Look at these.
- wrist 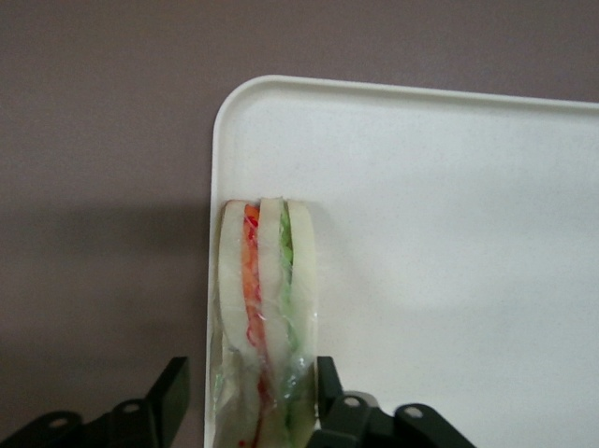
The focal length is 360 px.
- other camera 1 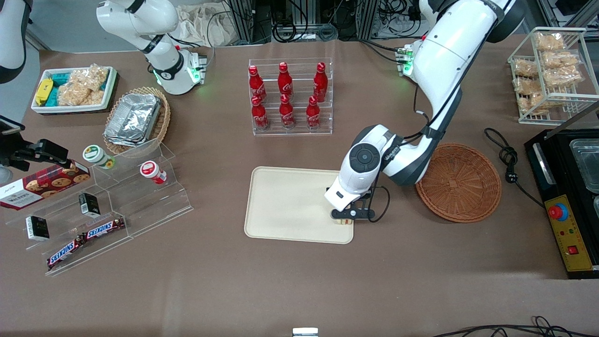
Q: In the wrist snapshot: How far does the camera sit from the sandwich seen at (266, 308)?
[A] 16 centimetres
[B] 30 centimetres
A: A
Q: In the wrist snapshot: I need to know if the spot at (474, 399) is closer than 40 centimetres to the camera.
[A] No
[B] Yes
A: B
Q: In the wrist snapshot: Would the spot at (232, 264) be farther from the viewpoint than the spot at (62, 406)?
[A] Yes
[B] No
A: B
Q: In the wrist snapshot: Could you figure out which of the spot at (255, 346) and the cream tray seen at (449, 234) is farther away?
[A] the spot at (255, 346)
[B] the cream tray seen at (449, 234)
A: B
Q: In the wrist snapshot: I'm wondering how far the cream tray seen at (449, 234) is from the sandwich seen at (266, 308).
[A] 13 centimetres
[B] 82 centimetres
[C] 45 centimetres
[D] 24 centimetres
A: A
